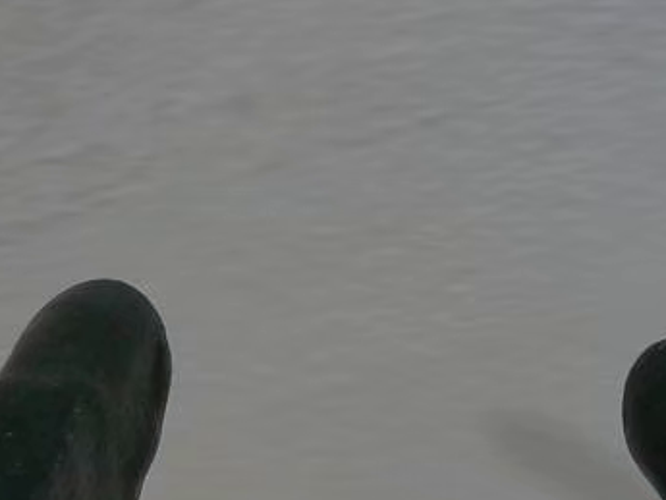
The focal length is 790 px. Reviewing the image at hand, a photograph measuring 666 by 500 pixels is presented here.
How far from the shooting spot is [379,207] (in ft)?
0.478

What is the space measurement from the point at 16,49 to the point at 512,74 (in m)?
0.078

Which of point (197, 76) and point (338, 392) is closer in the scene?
point (197, 76)

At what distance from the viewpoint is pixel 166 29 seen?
11.8 centimetres

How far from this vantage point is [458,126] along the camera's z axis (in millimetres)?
139

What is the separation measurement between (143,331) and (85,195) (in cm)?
4.2

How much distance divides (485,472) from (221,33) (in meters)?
0.135

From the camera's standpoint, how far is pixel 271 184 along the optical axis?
0.449 ft

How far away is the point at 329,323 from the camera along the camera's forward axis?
15.9 centimetres

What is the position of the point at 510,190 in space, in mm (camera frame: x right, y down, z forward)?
(34, -11, 151)

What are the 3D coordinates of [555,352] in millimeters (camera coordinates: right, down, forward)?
(52, 24, 182)

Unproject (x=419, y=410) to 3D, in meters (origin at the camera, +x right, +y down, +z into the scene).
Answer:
(0.020, 0.038, 0.183)

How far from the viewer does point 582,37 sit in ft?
0.443

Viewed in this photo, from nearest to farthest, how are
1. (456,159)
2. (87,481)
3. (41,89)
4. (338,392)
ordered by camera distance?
(87,481) → (41,89) → (456,159) → (338,392)

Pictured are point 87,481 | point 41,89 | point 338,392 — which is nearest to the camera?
point 87,481

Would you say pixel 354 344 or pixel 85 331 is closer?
pixel 85 331

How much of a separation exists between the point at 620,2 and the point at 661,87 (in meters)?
0.021

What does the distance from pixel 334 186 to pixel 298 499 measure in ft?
0.287

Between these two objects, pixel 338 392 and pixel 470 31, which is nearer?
pixel 470 31

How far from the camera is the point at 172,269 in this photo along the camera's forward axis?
14.2cm

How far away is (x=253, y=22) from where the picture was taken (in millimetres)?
120

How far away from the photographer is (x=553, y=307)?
0.173 metres
